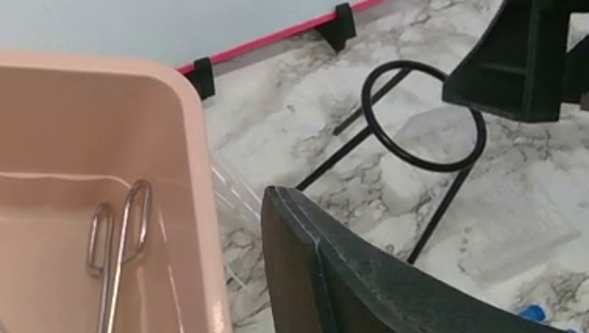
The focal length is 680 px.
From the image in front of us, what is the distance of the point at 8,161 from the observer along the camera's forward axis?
393 mm

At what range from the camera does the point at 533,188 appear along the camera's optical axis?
2.031ft

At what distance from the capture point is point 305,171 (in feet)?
1.77

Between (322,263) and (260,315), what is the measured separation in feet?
1.23

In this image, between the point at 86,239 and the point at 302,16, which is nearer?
the point at 86,239

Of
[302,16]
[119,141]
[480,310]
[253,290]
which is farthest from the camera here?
[302,16]

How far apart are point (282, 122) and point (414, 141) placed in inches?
4.60

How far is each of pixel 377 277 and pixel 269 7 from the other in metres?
0.48

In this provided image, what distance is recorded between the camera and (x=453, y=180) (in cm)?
59.0

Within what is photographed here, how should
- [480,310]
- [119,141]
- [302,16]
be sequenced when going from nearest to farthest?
[480,310], [119,141], [302,16]

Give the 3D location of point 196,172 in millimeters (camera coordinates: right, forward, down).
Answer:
(-49, 334, 3)

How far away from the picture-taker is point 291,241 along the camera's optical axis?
4.90 inches

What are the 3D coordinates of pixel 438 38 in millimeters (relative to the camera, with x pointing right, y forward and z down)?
(132, 677, -123)

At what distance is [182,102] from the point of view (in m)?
0.35

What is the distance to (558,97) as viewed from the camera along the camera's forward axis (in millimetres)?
348

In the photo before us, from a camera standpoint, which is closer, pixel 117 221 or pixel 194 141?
pixel 194 141

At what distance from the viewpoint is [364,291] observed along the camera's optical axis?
0.303 feet

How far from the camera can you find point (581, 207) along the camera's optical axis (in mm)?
627

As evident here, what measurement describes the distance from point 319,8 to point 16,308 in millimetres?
348

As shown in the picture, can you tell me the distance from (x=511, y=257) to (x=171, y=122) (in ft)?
1.07

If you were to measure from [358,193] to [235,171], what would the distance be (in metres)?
0.10

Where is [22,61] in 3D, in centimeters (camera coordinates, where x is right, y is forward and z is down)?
(-13.9, 32.6, -5.3)

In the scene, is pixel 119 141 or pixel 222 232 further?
pixel 222 232
